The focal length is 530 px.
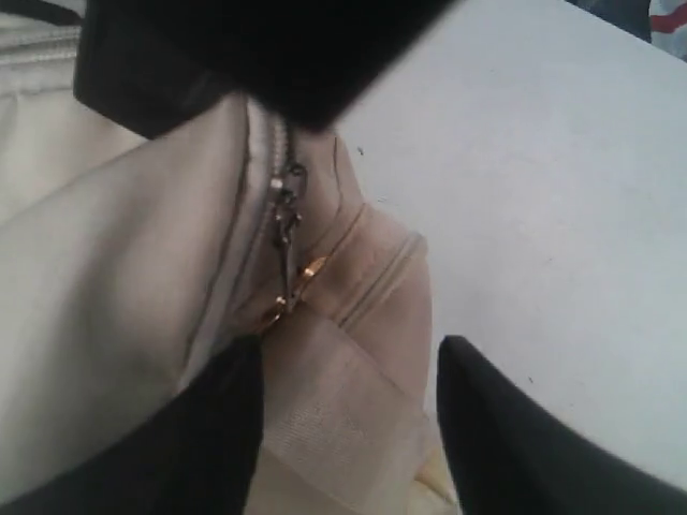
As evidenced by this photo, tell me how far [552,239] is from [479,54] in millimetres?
186

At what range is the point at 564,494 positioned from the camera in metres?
0.063

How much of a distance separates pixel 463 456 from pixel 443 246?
0.250m

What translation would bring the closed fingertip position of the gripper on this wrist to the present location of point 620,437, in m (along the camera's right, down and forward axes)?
(0.148, 0.078, 0.167)

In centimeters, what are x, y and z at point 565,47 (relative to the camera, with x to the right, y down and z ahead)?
(19.7, -16.4, 47.1)

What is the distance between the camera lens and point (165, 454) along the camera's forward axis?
0.238 feet

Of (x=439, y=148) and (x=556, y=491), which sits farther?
(x=439, y=148)

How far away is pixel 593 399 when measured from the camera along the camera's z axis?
296 millimetres

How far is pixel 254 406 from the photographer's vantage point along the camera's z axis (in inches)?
4.09

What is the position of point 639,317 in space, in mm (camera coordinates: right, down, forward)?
(184, 52, 330)

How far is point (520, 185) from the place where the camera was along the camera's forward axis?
377 millimetres

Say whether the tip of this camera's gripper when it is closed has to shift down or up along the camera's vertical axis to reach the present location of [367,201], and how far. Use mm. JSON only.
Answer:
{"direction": "up", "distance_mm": 54}

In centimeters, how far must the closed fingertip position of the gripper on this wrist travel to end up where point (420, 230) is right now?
23.2

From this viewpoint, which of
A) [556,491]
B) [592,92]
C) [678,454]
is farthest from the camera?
[592,92]

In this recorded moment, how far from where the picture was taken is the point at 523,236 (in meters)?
0.352

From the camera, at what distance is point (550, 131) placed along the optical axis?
411 millimetres

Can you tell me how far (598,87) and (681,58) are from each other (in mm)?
130

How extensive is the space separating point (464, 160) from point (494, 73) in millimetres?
105

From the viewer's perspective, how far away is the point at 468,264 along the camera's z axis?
334 mm

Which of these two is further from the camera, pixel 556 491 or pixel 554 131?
pixel 554 131

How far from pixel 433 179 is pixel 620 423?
0.603 feet

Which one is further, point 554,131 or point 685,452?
point 554,131

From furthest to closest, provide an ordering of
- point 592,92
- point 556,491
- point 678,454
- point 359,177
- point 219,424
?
point 592,92 > point 359,177 > point 678,454 > point 219,424 > point 556,491

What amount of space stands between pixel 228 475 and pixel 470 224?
0.288 metres

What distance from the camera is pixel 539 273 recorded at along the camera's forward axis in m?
0.338

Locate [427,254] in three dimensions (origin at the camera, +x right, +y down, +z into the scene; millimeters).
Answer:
(54, 13, 334)

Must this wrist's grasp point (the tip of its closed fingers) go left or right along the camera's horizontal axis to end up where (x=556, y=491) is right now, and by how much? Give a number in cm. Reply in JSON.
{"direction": "right", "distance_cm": 2.4}
